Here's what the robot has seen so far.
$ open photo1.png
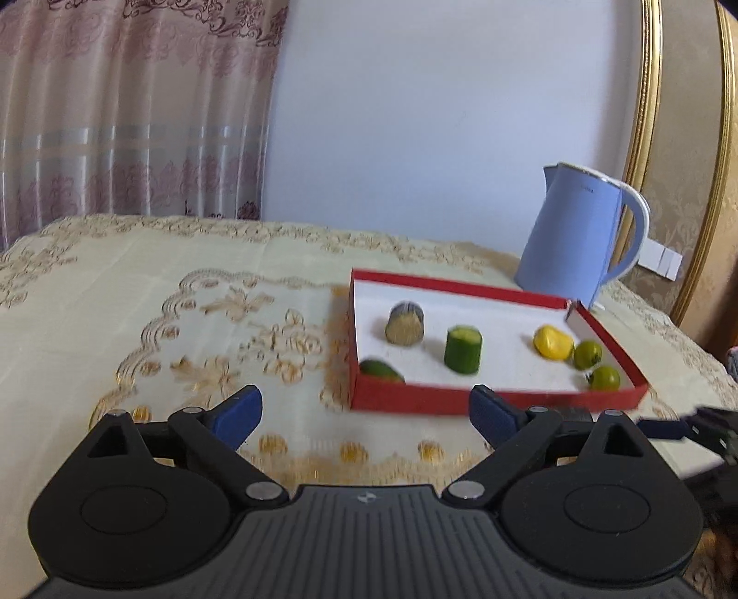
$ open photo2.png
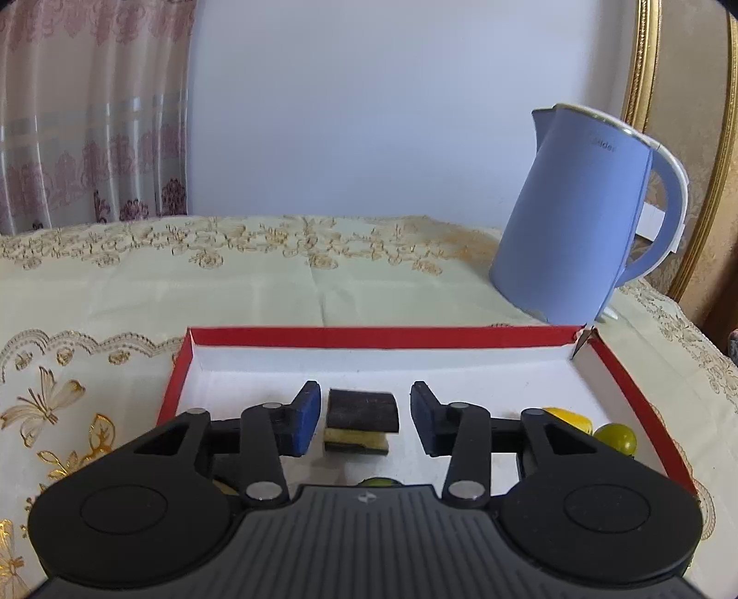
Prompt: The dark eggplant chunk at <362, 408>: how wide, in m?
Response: Around 0.035 metres

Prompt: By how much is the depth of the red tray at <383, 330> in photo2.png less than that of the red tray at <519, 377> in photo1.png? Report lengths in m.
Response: 0.087 metres

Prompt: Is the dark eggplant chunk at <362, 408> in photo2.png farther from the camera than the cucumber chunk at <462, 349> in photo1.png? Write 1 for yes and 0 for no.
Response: 0

